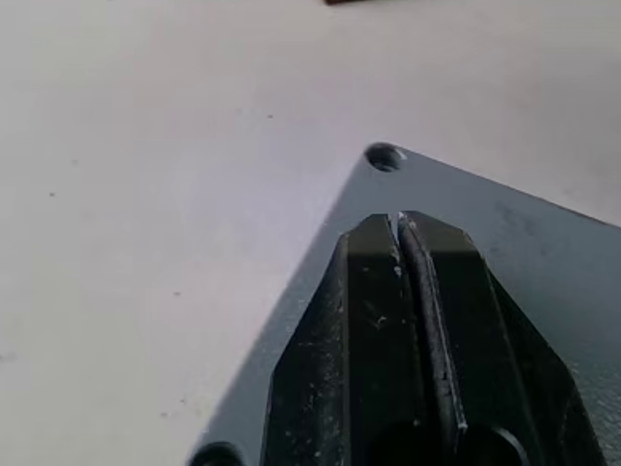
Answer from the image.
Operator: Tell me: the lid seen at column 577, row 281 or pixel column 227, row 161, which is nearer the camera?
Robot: The lid seen at column 577, row 281, it seems.
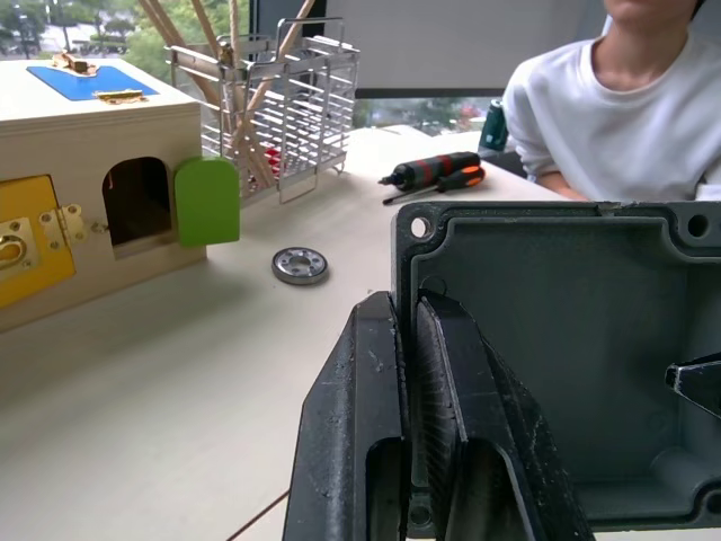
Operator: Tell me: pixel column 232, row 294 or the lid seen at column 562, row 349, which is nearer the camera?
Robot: The lid seen at column 562, row 349, it seems.
